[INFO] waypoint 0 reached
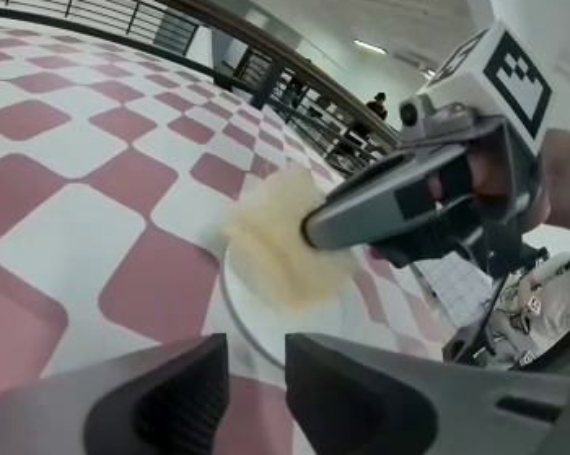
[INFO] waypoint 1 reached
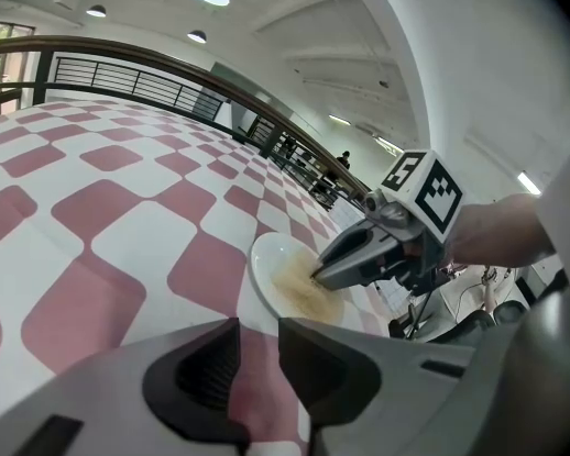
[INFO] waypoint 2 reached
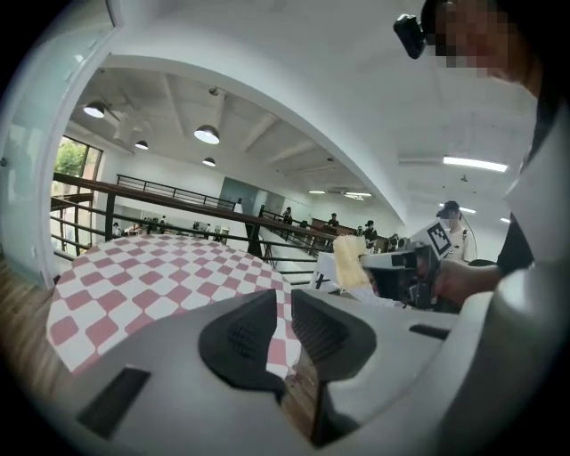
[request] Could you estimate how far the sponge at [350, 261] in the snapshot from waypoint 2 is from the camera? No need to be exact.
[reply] 21 cm
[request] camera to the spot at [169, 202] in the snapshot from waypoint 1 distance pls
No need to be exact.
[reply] 17 cm
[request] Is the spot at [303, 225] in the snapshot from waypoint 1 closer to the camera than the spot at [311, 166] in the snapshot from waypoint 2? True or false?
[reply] True
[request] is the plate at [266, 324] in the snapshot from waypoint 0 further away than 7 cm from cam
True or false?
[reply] True
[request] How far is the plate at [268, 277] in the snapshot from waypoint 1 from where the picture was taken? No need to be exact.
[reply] 17 cm
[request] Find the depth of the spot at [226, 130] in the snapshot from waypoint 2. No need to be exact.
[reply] 400 cm
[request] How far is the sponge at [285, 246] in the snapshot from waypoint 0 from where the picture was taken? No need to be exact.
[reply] 15 cm
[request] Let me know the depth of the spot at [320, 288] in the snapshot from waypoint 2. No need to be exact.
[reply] 216 cm
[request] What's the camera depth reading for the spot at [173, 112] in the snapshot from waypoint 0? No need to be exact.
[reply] 34 cm
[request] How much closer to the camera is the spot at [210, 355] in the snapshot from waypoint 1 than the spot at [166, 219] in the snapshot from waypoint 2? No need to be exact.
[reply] 452 cm
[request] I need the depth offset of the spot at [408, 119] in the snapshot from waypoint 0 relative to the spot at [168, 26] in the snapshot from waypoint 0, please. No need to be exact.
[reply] -387 cm
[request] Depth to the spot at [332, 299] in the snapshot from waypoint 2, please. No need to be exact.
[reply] 9 cm
